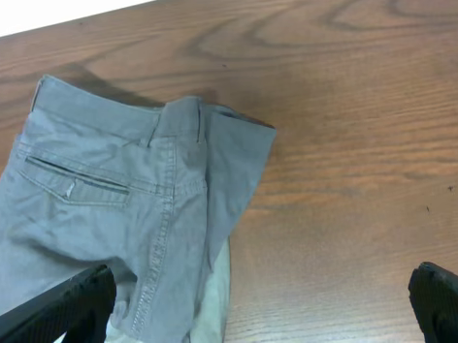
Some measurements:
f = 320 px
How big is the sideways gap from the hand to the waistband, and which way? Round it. Left: 15 centimeters
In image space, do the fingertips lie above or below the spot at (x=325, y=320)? Above
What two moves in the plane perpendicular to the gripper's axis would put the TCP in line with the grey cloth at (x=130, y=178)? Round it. Left: 14 centimeters; down: 8 centimeters
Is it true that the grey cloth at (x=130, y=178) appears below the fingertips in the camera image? No
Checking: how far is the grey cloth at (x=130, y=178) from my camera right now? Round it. Approximately 33 centimeters
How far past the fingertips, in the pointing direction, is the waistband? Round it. Approximately 27 centimeters
